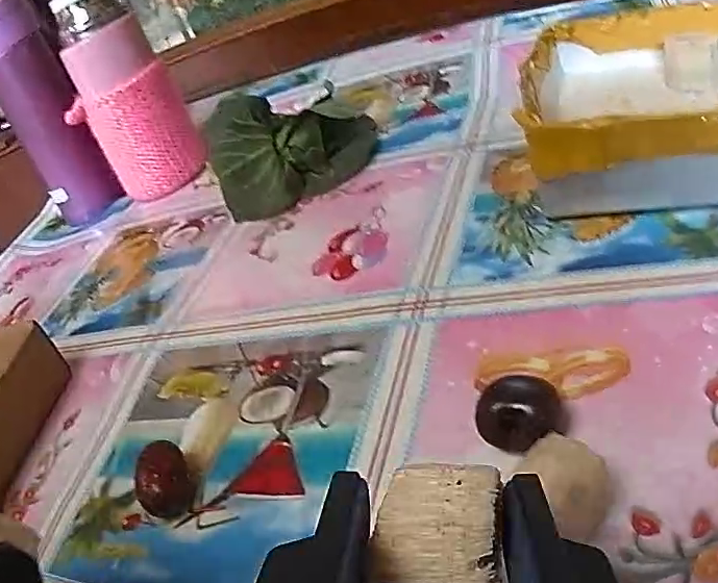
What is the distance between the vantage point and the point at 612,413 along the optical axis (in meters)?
0.19

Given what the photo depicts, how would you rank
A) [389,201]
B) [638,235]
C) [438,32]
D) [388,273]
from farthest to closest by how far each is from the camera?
[438,32] → [389,201] → [388,273] → [638,235]

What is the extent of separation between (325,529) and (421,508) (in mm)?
19

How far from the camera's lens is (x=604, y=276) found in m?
0.24

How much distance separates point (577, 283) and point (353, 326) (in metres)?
0.10

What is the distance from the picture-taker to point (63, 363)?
1.076 feet

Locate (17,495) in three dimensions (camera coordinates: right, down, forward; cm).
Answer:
(-16.8, 9.5, 26.8)

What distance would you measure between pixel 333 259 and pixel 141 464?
0.14m

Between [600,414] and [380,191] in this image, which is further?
[380,191]

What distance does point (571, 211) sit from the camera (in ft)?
0.89

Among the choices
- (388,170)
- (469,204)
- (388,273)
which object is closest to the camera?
(388,273)

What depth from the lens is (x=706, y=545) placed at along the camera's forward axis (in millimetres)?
141

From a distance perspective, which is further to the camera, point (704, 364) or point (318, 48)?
point (318, 48)

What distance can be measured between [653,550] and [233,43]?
1.36 m

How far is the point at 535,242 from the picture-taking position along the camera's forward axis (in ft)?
0.90

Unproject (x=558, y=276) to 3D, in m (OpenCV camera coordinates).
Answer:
(0.080, -0.006, 0.248)

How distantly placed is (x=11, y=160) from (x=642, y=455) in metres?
1.69

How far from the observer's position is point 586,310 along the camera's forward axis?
227 mm

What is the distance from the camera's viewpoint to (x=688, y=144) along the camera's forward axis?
22.5cm

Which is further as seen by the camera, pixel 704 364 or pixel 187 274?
pixel 187 274

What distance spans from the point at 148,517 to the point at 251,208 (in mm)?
218

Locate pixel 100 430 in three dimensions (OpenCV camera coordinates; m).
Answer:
(-0.124, 0.064, 0.282)

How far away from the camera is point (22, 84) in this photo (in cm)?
47.5
